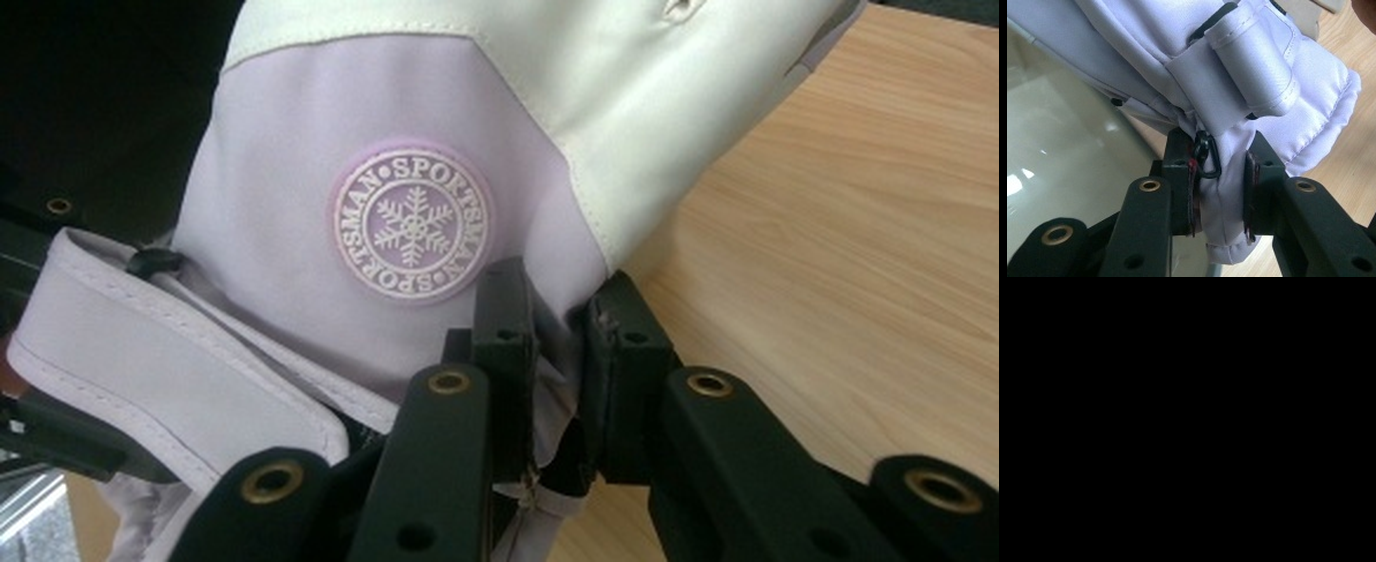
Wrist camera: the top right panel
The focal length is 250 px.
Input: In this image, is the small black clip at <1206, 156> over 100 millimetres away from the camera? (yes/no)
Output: No
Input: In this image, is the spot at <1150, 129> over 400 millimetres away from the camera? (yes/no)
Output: No
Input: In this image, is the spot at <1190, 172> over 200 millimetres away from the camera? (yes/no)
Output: No
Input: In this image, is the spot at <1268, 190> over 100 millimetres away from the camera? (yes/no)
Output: No
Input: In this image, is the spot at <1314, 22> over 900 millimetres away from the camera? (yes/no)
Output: No
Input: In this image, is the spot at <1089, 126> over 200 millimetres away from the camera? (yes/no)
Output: Yes
